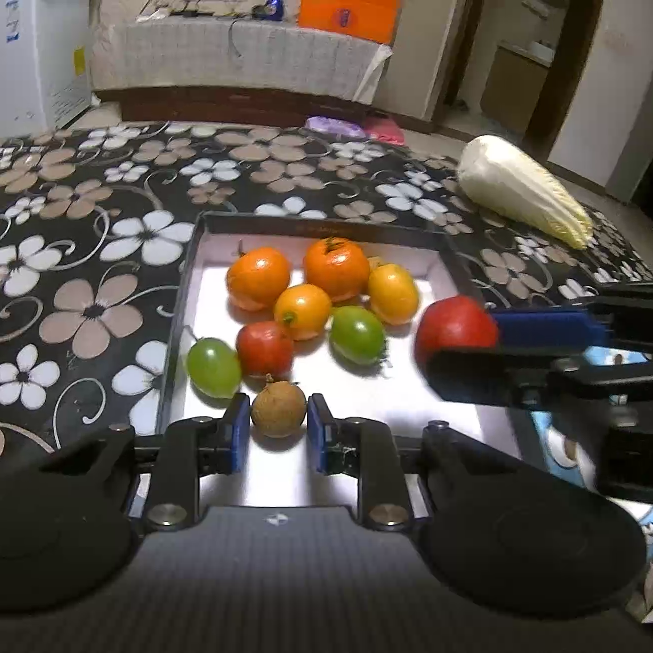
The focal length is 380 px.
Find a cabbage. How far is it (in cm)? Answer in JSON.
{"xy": [499, 175], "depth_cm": 33.6}
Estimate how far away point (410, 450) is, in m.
0.09
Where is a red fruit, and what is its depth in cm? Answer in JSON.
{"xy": [264, 345], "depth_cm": 18.3}
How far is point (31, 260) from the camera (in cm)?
24.4
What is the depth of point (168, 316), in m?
0.23
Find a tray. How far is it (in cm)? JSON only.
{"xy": [395, 395], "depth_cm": 20.4}
